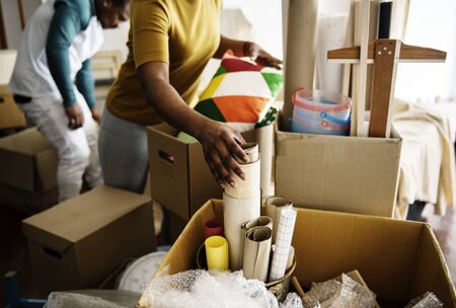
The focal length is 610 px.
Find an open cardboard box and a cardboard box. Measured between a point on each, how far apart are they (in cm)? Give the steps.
Open cardboard box: pixel (338, 171), depth ≈ 165.5 cm
Cardboard box: pixel (88, 237), depth ≈ 212.0 cm
Difference in the image plane ≈ 82.0 cm
Depth difference = 212.0 - 165.5 = 46.5 cm
Distance = sqrt(difference in the image plane^2 + depth difference^2) = sqrt(82.0^2 + 46.5^2) = 94.3 cm
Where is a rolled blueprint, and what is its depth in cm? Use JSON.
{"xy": [328, 44], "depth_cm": 226.2}
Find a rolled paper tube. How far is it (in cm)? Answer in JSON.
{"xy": [235, 224], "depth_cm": 154.1}
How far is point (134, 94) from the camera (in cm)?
224.9
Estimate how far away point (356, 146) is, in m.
1.621
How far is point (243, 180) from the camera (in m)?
1.503
